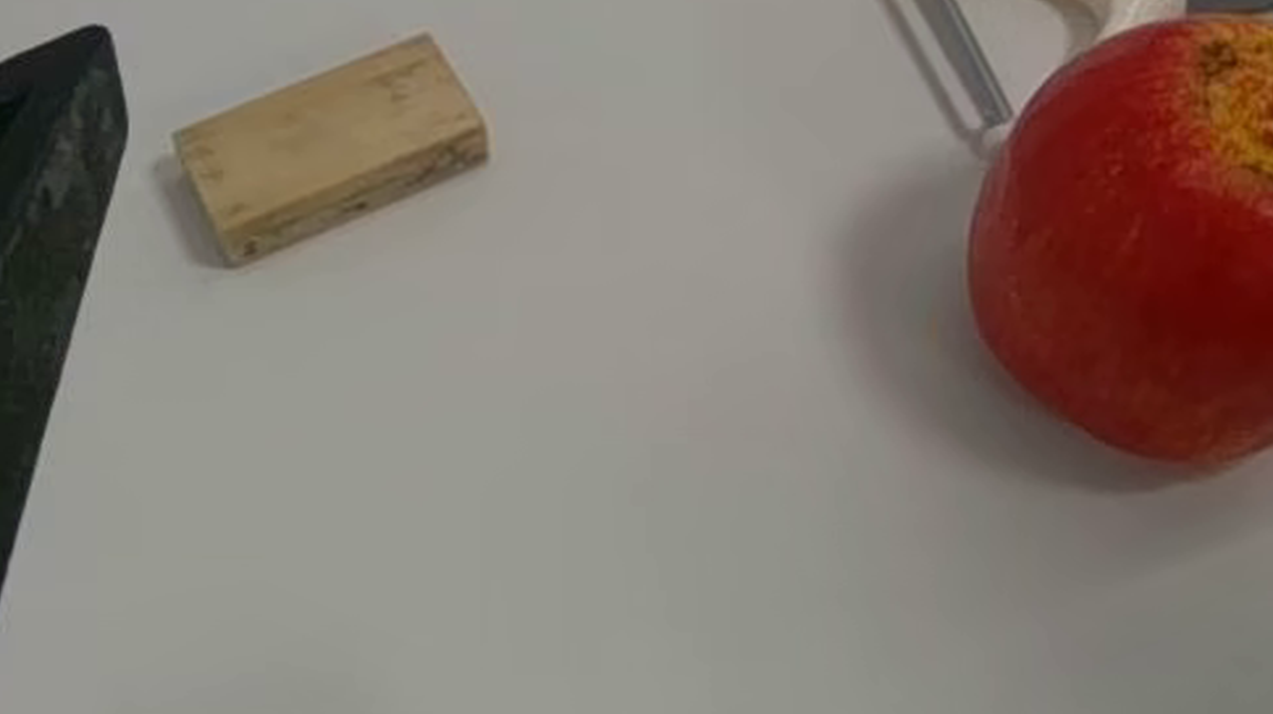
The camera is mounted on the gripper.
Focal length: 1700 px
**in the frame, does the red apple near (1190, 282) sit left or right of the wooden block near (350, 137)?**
right

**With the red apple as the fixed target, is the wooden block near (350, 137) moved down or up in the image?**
down

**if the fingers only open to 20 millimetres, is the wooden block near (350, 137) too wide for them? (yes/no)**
yes

